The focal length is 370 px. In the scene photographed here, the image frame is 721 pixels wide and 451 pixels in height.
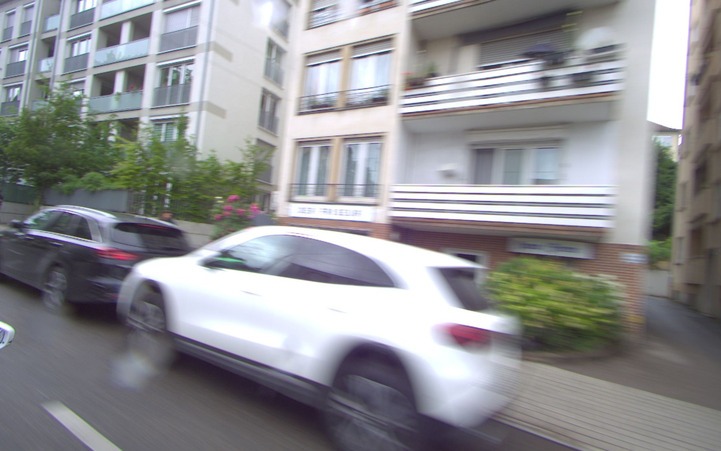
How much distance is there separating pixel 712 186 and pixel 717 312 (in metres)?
5.16

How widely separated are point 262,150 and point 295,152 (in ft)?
20.8

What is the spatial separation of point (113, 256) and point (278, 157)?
18.4 meters

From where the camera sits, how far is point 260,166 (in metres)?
17.9

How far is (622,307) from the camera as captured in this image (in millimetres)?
6680

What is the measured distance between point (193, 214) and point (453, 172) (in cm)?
1167

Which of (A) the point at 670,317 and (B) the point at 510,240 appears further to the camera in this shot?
(A) the point at 670,317

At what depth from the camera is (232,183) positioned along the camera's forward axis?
694 inches

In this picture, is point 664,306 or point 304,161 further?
point 664,306

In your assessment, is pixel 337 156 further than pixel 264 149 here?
No

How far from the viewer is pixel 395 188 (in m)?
10.1

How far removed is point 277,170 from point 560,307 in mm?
19086

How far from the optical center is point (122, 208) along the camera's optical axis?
47.9ft

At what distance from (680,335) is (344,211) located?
31.3ft

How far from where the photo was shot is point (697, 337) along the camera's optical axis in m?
9.76

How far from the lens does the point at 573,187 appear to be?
796 centimetres

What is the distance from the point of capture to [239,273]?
343cm

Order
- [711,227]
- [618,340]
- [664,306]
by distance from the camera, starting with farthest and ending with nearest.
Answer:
[664,306], [711,227], [618,340]

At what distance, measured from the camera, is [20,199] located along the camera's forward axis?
18.4m

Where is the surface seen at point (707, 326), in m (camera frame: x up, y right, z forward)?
(-2.77, 11.03, 11.83)

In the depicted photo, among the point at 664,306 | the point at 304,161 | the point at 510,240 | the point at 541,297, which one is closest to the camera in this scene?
the point at 541,297

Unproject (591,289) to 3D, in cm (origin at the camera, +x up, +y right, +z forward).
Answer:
(-98, 431, 697)

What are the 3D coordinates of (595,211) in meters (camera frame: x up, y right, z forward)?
(0.49, 4.84, 7.70)
